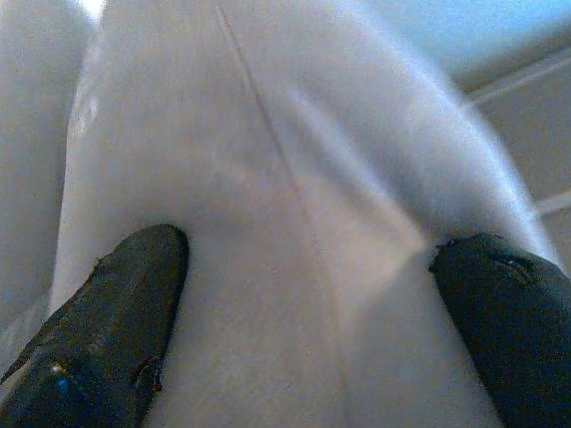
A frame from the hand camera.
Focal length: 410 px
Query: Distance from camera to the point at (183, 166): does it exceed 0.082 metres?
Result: yes
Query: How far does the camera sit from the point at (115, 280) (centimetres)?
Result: 7.5 centimetres
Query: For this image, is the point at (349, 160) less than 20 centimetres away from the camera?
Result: yes
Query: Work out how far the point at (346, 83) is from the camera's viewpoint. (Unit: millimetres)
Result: 105 millimetres
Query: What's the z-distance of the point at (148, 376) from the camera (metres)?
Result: 0.076 metres
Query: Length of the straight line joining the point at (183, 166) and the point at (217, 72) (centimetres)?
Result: 2.8 centimetres
